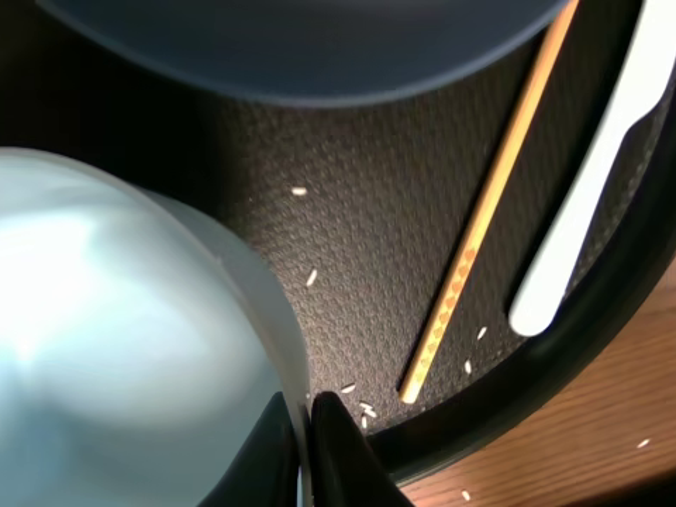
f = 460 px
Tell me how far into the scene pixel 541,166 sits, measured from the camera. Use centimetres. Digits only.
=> 19.0
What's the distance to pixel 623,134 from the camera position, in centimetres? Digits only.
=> 19.3
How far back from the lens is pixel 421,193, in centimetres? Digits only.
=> 18.0
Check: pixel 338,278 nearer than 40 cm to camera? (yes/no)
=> yes
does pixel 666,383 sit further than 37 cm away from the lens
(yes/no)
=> no
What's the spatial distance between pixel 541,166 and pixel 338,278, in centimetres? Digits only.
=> 9.4
